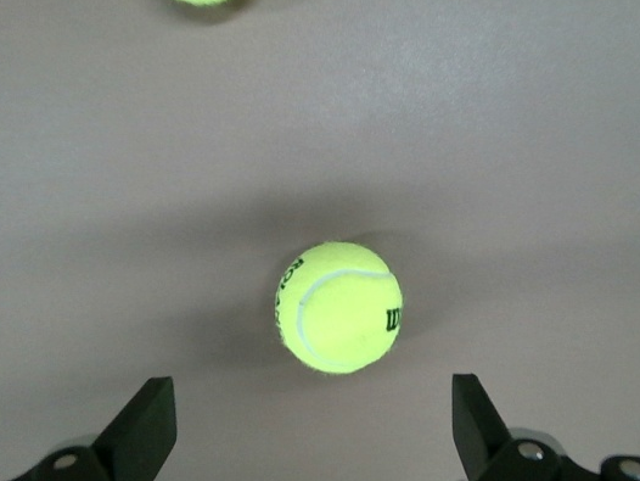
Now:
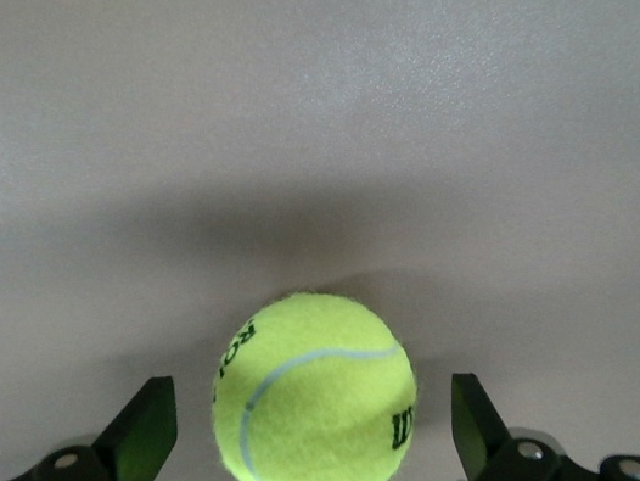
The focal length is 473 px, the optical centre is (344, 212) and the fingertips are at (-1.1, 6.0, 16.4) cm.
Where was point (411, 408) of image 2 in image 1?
[399, 310]
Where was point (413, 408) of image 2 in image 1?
[400, 310]
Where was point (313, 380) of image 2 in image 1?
[340, 286]
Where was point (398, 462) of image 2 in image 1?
[391, 341]
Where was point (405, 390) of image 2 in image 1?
[395, 297]
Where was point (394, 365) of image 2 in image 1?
[388, 282]
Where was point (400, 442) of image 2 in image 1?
[392, 327]
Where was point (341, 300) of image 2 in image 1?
[356, 245]
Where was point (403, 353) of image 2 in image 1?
[394, 277]
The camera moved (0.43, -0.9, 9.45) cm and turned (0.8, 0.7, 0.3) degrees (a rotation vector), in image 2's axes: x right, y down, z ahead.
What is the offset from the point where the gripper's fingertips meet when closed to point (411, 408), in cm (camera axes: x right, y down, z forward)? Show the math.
Same point in image 1: (399, 310)
Lens distortion: small
Without the rotation = (399, 310) rotated by (-0.8, -0.7, -0.3) degrees = (394, 316)
Disparity in y = 316 − 408 = -92 px
Pixels from centre = 316 − 212 = 104 px
Depth = (focal length × move down − pixels from centre × move ahead) ÷ disparity = (473 × (-0.9) − 104 × 9.45) ÷ (-92) = (-425.7 − 982.8) ÷ (-92) = -1408.5 ÷ (-92) = 15.3 cm
Right of the camera = (x − centre x) × depth ÷ focal length = (411 − 344) × 15.3 ÷ 473 = 2.2 cm
Down from the camera = (y − centre y) × depth ÷ focal length = (408 − 212) × 15.3 ÷ 473 = 6.3 cm
Offset = (right, down, depth) − fingertips = (2.2, 6.3, 15.3) − (-1.1, 6.0, 16.4) = (3.3, 0.3, -1.1) cm
Would the fingertips close on that exact spot? maybe
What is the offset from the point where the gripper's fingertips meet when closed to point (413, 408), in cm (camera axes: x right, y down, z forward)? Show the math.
Same point in image 1: (400, 310)
Lens distortion: small
Without the rotation = (400, 310) rotated by (-0.8, -0.7, -0.3) degrees = (395, 316)
Disparity in y = 316 − 408 = -92 px
Pixels from centre = 316 − 212 = 104 px
Depth = (focal length × move down − pixels from centre × move ahead) ÷ disparity = (473 × (-0.9) − 104 × 9.45) ÷ (-92) = (-425.7 − 982.8) ÷ (-92) = -1408.5 ÷ (-92) = 15.3 cm
Right of the camera = (x − centre x) × depth ÷ focal length = (413 − 344) × 15.3 ÷ 473 = 2.2 cm
Down from the camera = (y − centre y) × depth ÷ focal length = (408 − 212) × 15.3 ÷ 473 = 6.3 cm
Offset = (right, down, depth) − fingertips = (2.2, 6.3, 15.3) − (-1.1, 6.0, 16.4) = (3.3, 0.3, -1.1) cm
Would the fingertips close on that exact spot? maybe
